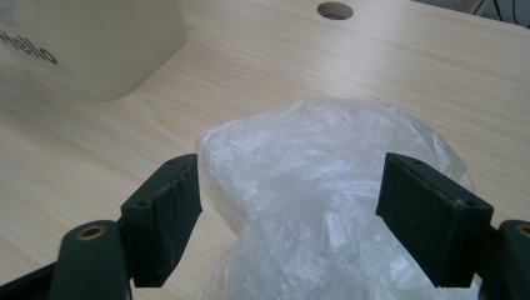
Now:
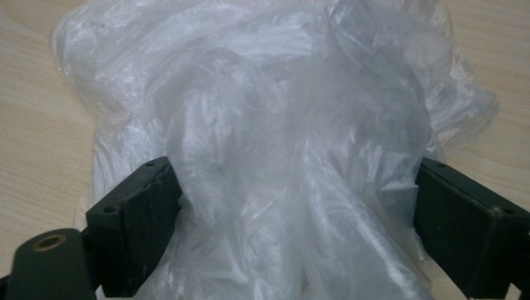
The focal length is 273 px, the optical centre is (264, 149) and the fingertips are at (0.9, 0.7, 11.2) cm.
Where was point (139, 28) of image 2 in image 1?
[264, 156]
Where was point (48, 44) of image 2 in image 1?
[194, 150]
